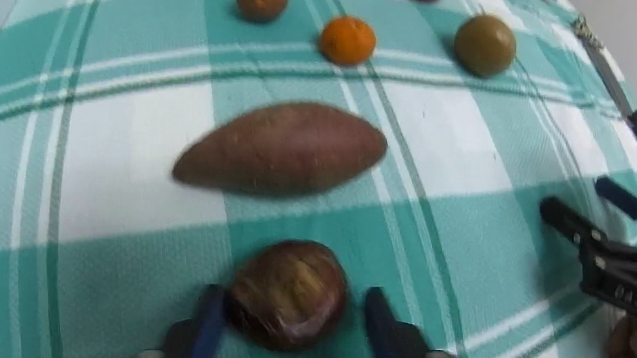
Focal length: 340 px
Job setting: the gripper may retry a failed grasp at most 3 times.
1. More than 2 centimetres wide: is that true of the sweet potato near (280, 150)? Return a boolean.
true
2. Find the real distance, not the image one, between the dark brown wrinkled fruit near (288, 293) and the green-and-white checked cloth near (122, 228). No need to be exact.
8 centimetres
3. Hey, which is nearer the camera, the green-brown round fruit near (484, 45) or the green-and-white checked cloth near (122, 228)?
the green-and-white checked cloth
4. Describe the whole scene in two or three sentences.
Several pieces of produce are spread out on a green-and-white checked cloth, including a long reddish-brown one with tapered ends, a small orange one and a few rounder brownish ones. Dark gripper fingers reach in at the bottom edge around a shiny dark brown round item. More dark mechanical parts are visible at the right side.
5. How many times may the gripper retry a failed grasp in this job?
At most 3 times.
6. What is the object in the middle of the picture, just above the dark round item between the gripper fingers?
It looks like a sweet potato with reddish-brown skin and tapered ends.
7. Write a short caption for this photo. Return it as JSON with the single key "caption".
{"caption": "A gripper over assorted produce on a checked cloth"}
